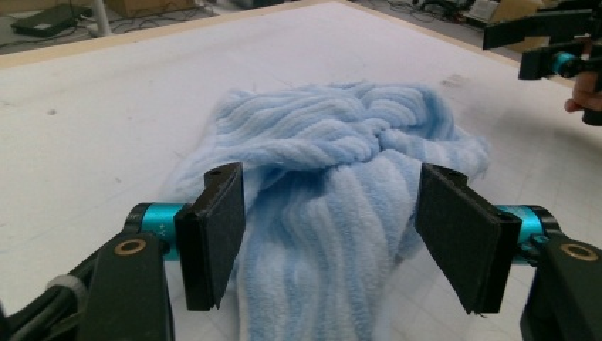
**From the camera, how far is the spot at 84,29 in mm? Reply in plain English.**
It's about 1690 mm away.

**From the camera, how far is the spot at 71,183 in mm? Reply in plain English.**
It's about 192 mm away.

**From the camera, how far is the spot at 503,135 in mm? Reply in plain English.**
It's about 317 mm away.

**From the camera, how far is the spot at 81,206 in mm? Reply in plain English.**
It's about 181 mm away.

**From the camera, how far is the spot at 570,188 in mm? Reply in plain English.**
It's about 264 mm away.

